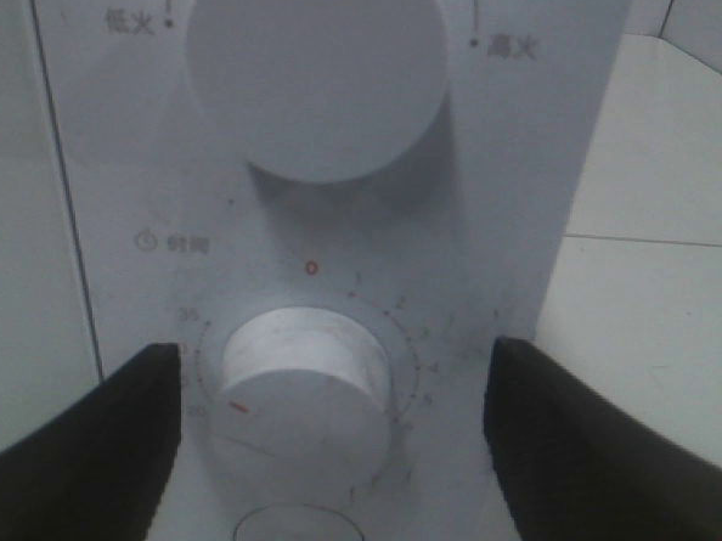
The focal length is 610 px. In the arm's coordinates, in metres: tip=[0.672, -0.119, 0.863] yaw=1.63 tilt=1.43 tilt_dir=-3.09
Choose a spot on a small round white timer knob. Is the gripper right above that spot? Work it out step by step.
Small round white timer knob: pixel (303, 389)
Going straight down, the gripper lands at: (334, 384)
Gap right in the image ≈ -0.006 m
Gap up in the image ≈ -0.006 m
Image right, in the arm's axes = (cos(yaw), sin(yaw)) = (cos(1.63), sin(1.63)) = (-0.059, 0.998)
Image up, in the arm's axes = (-sin(yaw), cos(yaw)) = (-0.998, -0.059)
Move = gap right × image right + gap up × image up = -0.006 × (-0.059, 0.998) + (-0.006) × (-0.998, -0.059) = (0.006, -0.006) m
New position = tip + move = (0.672, -0.119) + (0.006, -0.006) = (0.678, -0.125) m
Length of the move = √(0.006² + (-0.006)²) = 0.008 m
Lined up (within 0.02 m)? 0.008 < 0.02, so yes
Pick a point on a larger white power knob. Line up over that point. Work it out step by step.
Larger white power knob: pixel (315, 61)
Going straight down, the gripper lands at: (334, 384)
Gap right in the image ≈ -0.010 m
Gap up in the image ≈ -0.006 m, ignoring height (the point only appears above the landing spot because of the viewpoint)
Image right, in the arm's axes = (cos(yaw), sin(yaw)) = (cos(1.63), sin(1.63)) = (-0.059, 0.998)
Image up, in the arm's axes = (-sin(yaw), cos(yaw)) = (-0.998, -0.059)
Move = gap right × image right + gap up × image up = -0.010 × (-0.059, 0.998) + (-0.006) × (-0.998, -0.059) = (0.007, -0.010) m
New position = tip + move = (0.672, -0.119) + (0.007, -0.010) = (0.679, -0.129) m
Length of the move = √(0.007² + (-0.010)²) = 0.012 m
Lined up before moving (within 0.02 m)? 0.012 < 0.02, so yes
